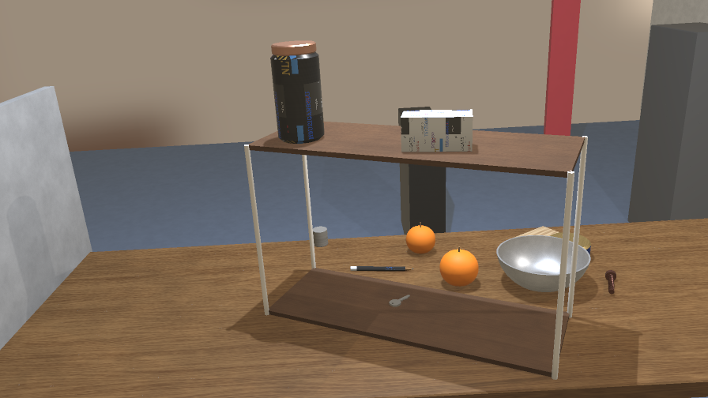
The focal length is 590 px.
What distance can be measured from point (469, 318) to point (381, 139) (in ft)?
1.100

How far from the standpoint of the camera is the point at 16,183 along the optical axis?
1070mm

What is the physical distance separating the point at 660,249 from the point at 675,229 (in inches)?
4.80

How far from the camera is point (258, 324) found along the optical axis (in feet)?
3.366

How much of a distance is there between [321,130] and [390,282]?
34.3 cm

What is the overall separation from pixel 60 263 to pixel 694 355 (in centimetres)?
115.5

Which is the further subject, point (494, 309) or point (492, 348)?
point (494, 309)

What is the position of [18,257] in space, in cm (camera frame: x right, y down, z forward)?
(-60.0, 10.5, 106.2)

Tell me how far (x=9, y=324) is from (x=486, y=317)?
81.6 centimetres

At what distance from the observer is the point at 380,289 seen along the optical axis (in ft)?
3.609

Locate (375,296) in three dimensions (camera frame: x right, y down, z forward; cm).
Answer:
(3.9, 17.7, 107.7)

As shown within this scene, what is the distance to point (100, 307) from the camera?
43.63 inches

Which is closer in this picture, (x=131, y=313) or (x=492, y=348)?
(x=492, y=348)

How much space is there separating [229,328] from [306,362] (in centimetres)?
17.6

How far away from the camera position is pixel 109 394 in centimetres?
87.0

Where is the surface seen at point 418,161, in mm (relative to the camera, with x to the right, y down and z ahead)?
(90, -52, 826)

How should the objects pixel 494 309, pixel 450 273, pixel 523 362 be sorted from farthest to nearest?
pixel 450 273
pixel 494 309
pixel 523 362

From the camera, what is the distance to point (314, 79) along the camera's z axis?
91.0 cm

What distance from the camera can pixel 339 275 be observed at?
45.58 inches

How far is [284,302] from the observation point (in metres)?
1.076

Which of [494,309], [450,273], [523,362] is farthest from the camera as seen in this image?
[450,273]

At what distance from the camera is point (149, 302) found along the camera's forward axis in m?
1.115

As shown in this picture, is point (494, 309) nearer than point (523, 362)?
No
